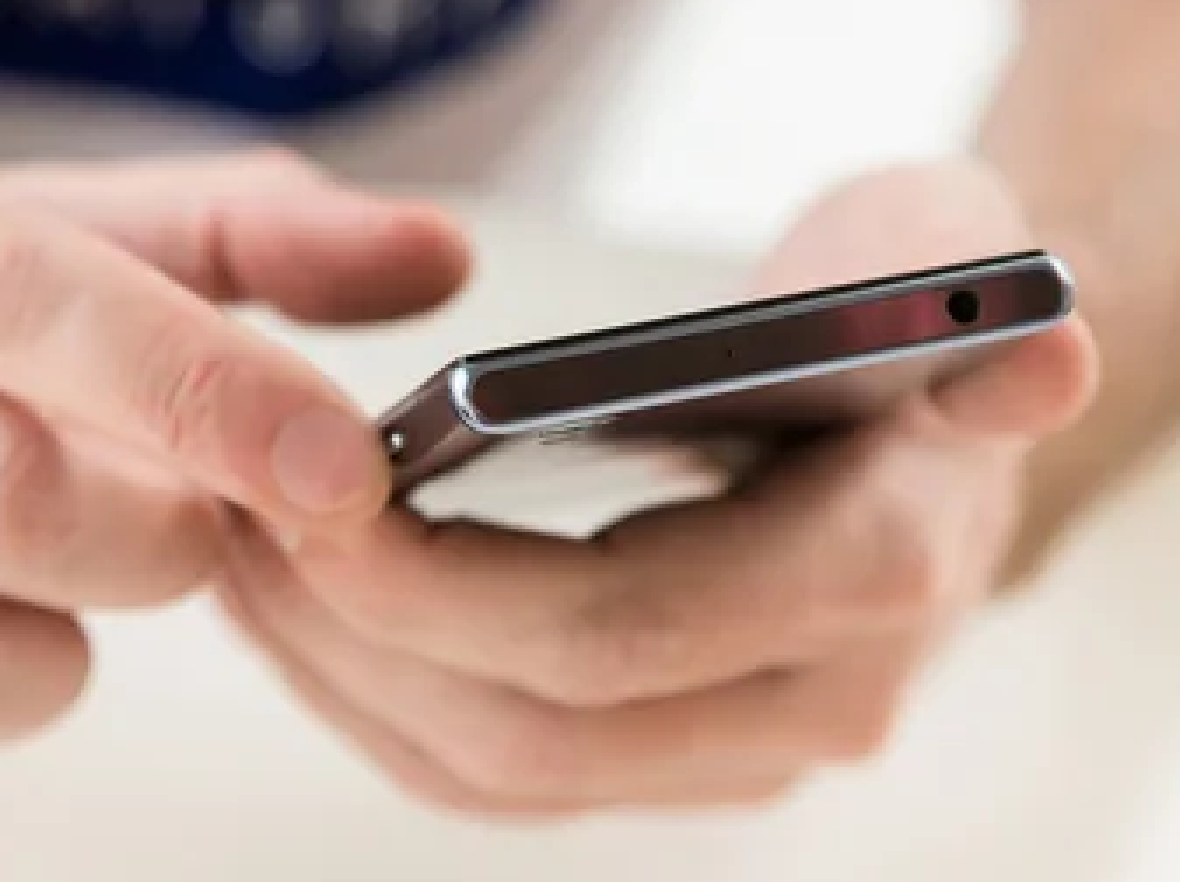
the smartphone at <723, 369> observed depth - 35.2 centimeters
